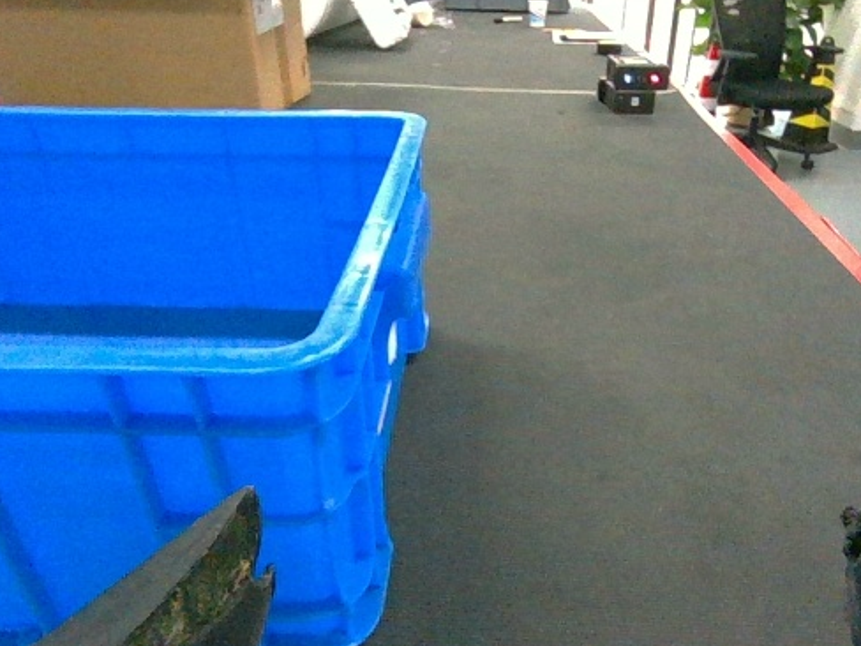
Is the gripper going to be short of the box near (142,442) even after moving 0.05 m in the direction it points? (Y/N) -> Y
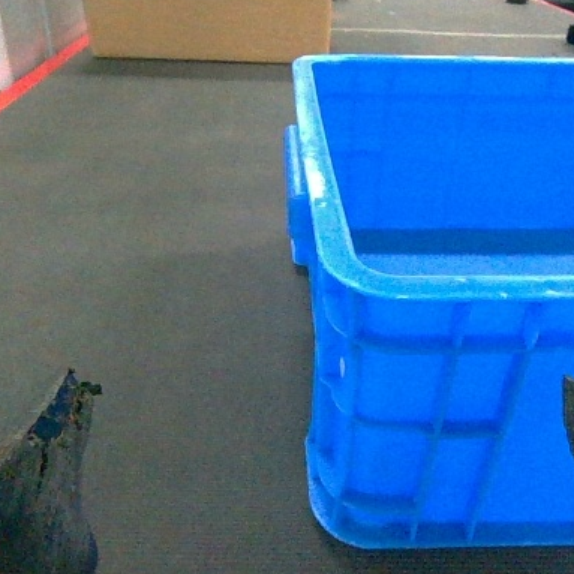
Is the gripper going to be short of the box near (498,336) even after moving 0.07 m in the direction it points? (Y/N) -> Y
